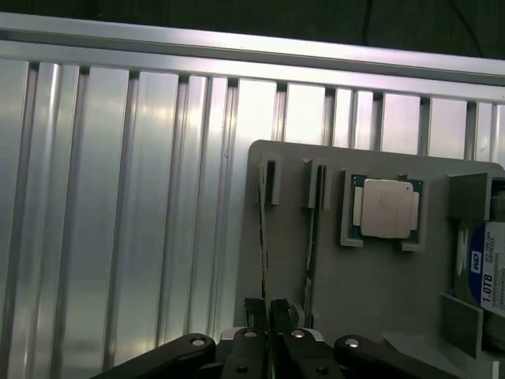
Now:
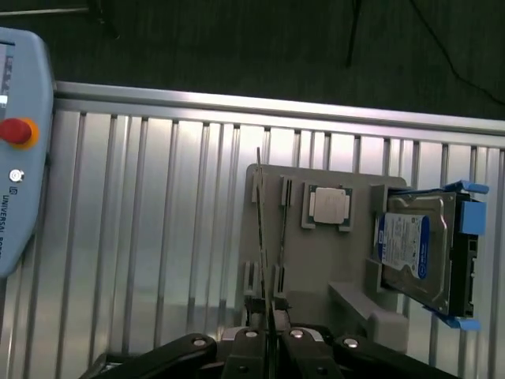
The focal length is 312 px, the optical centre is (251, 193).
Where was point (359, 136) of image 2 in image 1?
[428, 97]
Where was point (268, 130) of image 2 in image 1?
[284, 88]
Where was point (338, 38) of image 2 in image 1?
[350, 16]
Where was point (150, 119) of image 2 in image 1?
[93, 69]
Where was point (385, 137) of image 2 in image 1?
[469, 100]
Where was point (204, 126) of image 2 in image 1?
[181, 81]
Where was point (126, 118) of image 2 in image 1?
[54, 67]
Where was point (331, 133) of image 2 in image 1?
[384, 92]
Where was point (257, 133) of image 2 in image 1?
[266, 92]
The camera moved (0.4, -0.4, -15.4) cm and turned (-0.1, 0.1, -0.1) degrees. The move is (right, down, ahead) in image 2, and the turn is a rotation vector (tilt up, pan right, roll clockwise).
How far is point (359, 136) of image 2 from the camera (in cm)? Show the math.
In image 1: (428, 97)
Lens distortion: small
With the camera's turn undone = (428, 97) rotated by (0.1, -0.1, 0.1) degrees = (428, 97)
Shift in x = 428 - 359 = 69 px
Pixels from centre = 428 - 251 = 177 px
Depth = (focal length · move right - pixels from centre · move ahead) / shift = (312 · 0.4 - 177 · (-15.4)) / 69 = (124.8 - (-2725.8)) / 69 = 2850.6 / 69 = 41.3 cm
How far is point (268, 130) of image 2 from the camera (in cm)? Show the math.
In image 1: (284, 88)
Lens distortion: small
With the camera's turn undone = (284, 88) rotated by (0.1, -0.1, 0.1) degrees = (284, 87)
Shift in y = 87 - 130 = -43 px
Pixels from centre = 87 - 193 = -106 px
Depth = (focal length · move down - pixels from centre · move ahead) / shift = (312 · (-0.4) - (-106) · (-15.4)) / (-43) = (-124.8 - 1632.4) / (-43) = -1757.2 / (-43) = 40.9 cm
